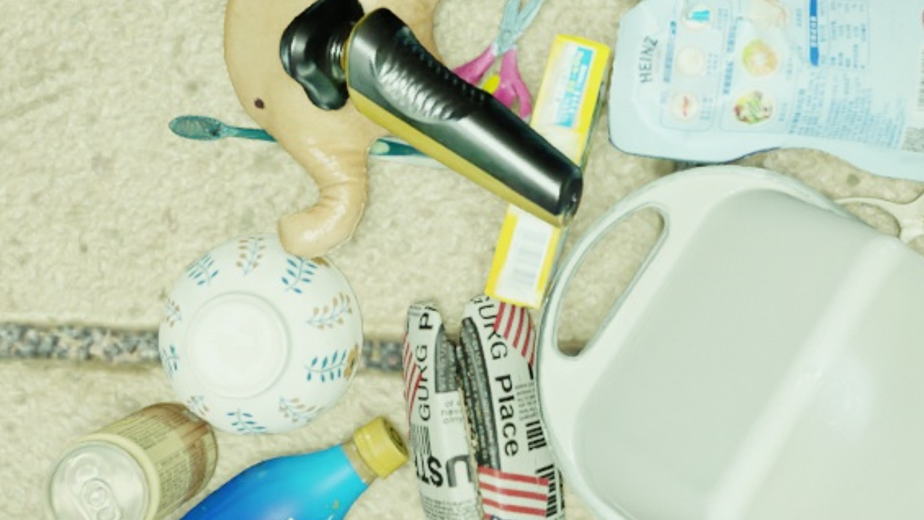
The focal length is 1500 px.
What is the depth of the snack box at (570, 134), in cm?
79.7
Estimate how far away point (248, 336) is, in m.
0.79
